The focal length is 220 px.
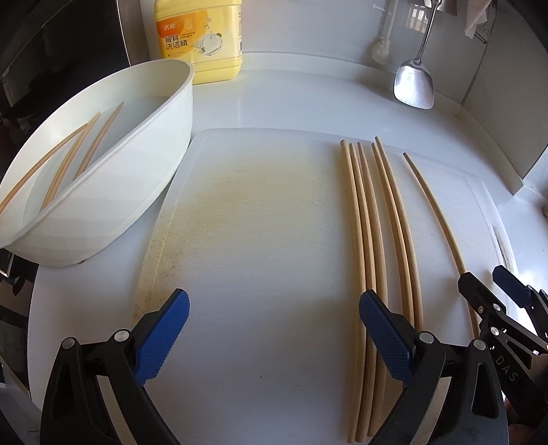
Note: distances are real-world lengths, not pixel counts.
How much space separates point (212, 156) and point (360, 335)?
18.3 centimetres

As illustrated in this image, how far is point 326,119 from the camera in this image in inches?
9.61

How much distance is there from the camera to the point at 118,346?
54mm

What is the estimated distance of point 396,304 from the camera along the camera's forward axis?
0.387 feet

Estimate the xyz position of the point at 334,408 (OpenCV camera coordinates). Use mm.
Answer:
(35, 105, 86)

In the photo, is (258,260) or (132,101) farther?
(132,101)

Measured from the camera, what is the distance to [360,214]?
0.156 m

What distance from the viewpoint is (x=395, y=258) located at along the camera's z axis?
0.136 m

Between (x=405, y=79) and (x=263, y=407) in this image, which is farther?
(x=405, y=79)

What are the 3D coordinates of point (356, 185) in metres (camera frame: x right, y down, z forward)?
(0.069, -0.031, 0.171)

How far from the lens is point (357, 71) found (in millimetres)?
338

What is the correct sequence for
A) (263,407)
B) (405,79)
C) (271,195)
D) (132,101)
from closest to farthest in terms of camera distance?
(263,407) < (271,195) < (132,101) < (405,79)

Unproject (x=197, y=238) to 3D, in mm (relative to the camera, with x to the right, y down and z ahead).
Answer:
(-52, 11, 141)

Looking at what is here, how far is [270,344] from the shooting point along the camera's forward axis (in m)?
0.107

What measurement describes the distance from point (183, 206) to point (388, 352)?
0.523 ft

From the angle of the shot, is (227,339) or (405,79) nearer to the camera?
(227,339)

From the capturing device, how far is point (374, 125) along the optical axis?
24.9 cm

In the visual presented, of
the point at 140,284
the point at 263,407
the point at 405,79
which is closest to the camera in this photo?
the point at 263,407

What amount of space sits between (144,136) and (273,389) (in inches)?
6.58

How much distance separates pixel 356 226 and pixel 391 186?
0.190 ft

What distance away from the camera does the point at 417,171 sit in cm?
19.1

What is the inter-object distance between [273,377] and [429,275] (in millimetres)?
131

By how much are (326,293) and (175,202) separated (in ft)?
0.421
